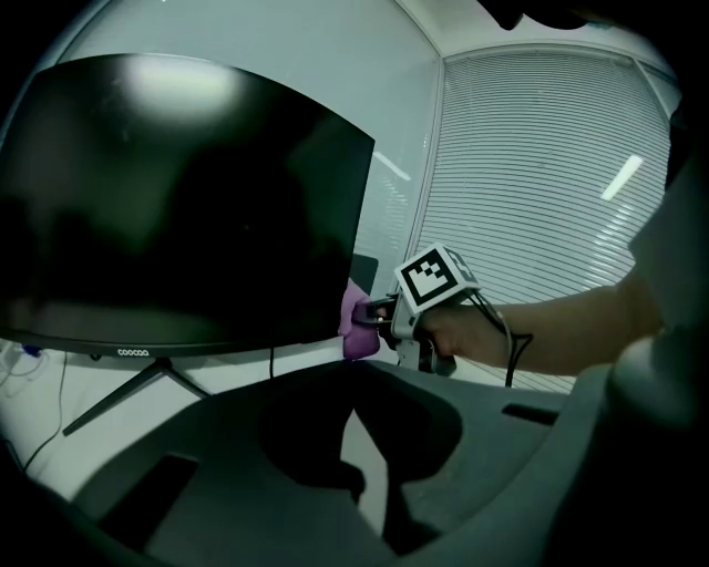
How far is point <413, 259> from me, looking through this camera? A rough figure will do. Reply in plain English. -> The z-distance from the camera to point <413, 259> is 19 centimeters.
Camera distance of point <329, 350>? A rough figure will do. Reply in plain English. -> The z-distance from the camera to point <329, 350> is 40 centimeters.
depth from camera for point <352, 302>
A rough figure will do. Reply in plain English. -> From the viewpoint of this photo, point <352, 302> is 28 centimeters away.
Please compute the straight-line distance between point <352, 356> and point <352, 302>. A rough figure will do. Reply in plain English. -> Point <352, 356> and point <352, 302> sit about 9 centimeters from each other.
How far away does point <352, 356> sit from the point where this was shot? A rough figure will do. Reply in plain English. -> The distance from the camera to point <352, 356> is 27 centimeters.
